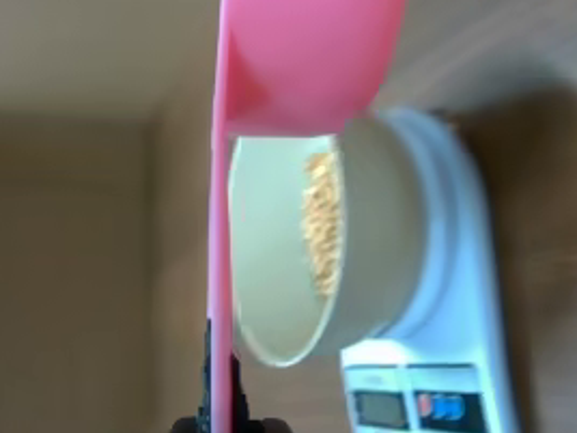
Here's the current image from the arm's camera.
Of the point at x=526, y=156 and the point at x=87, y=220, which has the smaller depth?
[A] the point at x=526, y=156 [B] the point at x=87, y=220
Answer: A
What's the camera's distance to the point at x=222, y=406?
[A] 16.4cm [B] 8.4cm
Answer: B
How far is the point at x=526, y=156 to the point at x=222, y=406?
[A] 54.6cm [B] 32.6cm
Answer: B
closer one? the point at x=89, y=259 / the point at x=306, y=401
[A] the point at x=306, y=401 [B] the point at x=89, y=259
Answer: A
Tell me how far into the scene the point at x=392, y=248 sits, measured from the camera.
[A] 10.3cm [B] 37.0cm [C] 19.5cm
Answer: B
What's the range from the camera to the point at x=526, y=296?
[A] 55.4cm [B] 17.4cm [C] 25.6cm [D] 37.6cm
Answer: D
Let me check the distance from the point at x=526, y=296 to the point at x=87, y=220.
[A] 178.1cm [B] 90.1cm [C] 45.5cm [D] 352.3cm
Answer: B
